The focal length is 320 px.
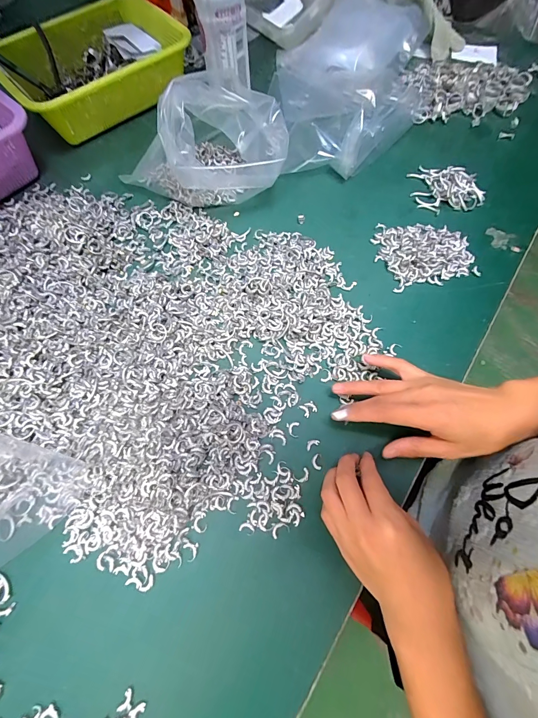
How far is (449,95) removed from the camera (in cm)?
49.0

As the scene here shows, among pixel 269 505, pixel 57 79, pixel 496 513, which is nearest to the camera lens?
pixel 496 513

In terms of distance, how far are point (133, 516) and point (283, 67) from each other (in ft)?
2.38

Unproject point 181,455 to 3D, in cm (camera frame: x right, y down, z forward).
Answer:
(-8.2, 9.0, 29.5)

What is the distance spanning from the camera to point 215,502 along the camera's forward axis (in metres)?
0.29

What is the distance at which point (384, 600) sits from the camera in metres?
0.24

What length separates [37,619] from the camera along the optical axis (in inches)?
10.33

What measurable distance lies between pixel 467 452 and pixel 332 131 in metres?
0.43

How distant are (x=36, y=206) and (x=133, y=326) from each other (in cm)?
22.6

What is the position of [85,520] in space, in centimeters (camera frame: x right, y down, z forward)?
(-16.6, 14.6, 28.7)

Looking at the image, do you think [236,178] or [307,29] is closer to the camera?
[236,178]

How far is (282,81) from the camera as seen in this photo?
53.7 cm

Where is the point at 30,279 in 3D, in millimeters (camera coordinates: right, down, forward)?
(-276, -92, 367)

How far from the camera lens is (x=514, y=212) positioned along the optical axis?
0.41 m

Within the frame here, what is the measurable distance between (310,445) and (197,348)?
0.519 ft

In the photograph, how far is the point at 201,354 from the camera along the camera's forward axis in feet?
1.14

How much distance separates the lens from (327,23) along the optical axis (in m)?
0.56

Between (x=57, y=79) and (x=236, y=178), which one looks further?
(x=57, y=79)

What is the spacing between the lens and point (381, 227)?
0.41m

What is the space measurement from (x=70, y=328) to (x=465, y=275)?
1.502ft

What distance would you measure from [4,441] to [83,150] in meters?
0.44

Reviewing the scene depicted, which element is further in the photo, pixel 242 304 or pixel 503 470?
pixel 242 304

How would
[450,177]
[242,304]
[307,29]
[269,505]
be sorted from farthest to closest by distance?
[307,29] > [450,177] > [242,304] > [269,505]
